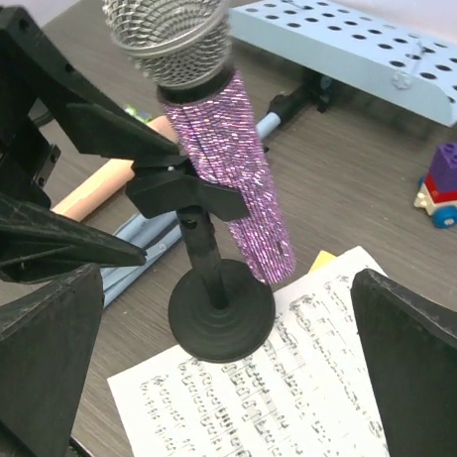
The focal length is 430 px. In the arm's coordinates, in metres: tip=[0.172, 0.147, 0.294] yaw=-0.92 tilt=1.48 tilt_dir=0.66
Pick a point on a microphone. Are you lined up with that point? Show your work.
Microphone: pixel (165, 15)
Going straight down, the gripper lands at: (258, 424)
Offset right in the picture ≈ -0.018 m
Offset up in the picture ≈ 0.082 m
Picture right, in the arm's axes = (cos(yaw), sin(yaw)) = (cos(-0.92), sin(-0.92)) = (0.606, -0.796)
Picture up, in the arm's axes = (-sin(yaw), cos(yaw)) = (0.796, 0.606)
Move = offset right · picture right + offset up · picture up = -0.018 · (0.606, -0.796) + 0.082 · (0.796, 0.606) = (0.054, 0.064) m
Target = tip + move = (0.172, 0.147) + (0.054, 0.064) = (0.226, 0.211) m
Distance to move = √(0.054² + 0.064²) = 0.084 m
Lined up (within 0.02 m)? 0.084 ≥ 0.02, so no
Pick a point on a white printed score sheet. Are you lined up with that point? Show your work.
White printed score sheet: pixel (282, 402)
Going straight down, the gripper lands at: (258, 424)
Offset right in the picture ≈ 0.023 m
Offset up in the picture ≈ 0.018 m
Picture right, in the arm's axes = (cos(yaw), sin(yaw)) = (cos(-0.92), sin(-0.92)) = (0.606, -0.796)
Picture up, in the arm's axes = (-sin(yaw), cos(yaw)) = (0.796, 0.606)
Move = offset right · picture right + offset up · picture up = 0.023 · (0.606, -0.796) + 0.018 · (0.796, 0.606) = (0.028, -0.007) m
Target = tip + move = (0.172, 0.147) + (0.028, -0.007) = (0.200, 0.140) m
Distance to move = √(0.028² + (-0.007)²) = 0.029 m
Lined up (within 0.02 m)? 0.029 ≥ 0.02, so no
